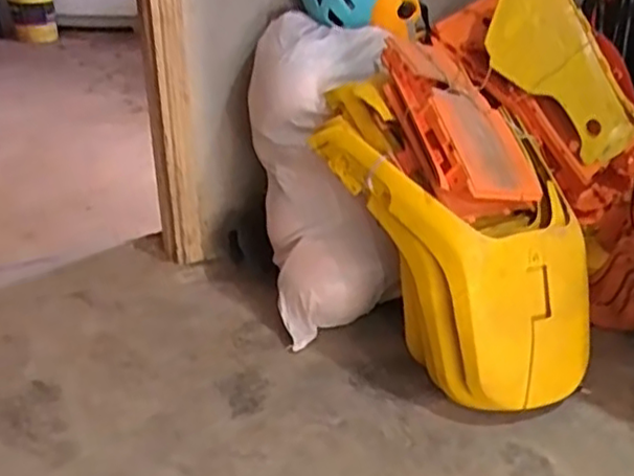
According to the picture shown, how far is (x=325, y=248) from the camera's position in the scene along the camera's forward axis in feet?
5.43

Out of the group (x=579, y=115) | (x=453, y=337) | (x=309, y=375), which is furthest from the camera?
(x=579, y=115)

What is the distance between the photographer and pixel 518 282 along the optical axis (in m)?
1.37

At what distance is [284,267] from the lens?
69.15 inches

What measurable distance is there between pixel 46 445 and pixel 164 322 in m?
0.50

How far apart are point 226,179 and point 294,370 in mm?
855

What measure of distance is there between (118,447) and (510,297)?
2.637 ft

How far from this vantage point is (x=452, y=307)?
137.7cm

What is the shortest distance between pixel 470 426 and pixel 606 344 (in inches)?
18.62

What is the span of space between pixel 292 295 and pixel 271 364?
17.3 centimetres

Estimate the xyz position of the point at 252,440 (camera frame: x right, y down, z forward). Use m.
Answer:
(-0.122, 0.389, 1.357)

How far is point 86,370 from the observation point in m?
1.64

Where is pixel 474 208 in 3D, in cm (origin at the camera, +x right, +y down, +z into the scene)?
(31.2, -5.8, 138.2)

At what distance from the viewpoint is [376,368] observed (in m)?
1.58

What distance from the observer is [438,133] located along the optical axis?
141.5 centimetres

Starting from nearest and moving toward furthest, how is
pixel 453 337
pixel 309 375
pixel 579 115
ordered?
1. pixel 453 337
2. pixel 309 375
3. pixel 579 115

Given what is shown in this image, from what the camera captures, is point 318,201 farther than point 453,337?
Yes

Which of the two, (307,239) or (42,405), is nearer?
(42,405)

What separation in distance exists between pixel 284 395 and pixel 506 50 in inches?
40.26

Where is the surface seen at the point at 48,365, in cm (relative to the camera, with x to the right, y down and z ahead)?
(-62.5, 29.9, 169.1)

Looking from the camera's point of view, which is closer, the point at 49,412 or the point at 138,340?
the point at 49,412

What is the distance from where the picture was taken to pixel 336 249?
164.3 centimetres

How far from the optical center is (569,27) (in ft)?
5.81
